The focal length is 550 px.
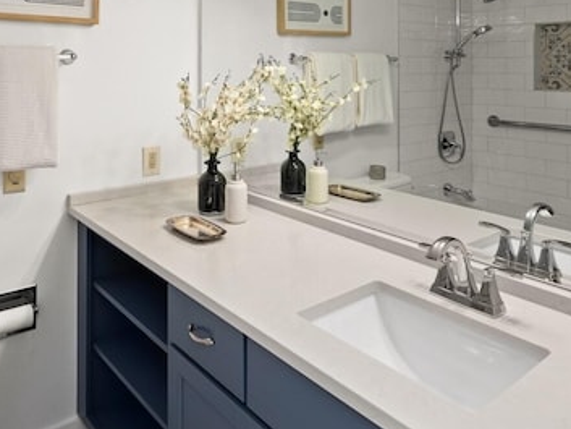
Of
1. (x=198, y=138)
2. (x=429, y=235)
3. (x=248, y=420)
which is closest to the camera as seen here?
(x=248, y=420)

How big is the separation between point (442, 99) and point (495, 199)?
30 centimetres

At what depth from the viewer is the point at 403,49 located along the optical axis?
156 cm

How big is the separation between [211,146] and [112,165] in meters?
0.45

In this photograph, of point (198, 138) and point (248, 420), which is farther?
point (198, 138)

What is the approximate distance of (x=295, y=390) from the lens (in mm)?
1059

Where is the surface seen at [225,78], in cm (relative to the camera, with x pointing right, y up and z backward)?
(-24, 54, -214)

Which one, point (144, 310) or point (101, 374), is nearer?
point (144, 310)

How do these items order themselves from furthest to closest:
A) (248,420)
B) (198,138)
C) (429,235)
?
(198,138), (429,235), (248,420)

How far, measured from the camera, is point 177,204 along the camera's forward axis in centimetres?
209

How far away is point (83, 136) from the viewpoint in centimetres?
200

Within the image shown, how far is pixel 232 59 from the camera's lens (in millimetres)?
2109

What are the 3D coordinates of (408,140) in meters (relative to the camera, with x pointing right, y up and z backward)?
(0.35, 0.22, -1.61)

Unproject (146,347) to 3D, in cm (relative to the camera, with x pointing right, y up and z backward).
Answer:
(-50, -47, -200)

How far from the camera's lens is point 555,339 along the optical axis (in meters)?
1.11

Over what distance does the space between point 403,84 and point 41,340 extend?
1.57 meters

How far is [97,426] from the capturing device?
2045 mm

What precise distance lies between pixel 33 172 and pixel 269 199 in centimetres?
85

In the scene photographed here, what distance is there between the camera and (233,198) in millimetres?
1841

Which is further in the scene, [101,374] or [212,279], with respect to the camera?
[101,374]

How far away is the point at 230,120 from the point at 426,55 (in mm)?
702

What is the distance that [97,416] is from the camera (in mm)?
2085

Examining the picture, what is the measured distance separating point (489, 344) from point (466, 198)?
45 centimetres
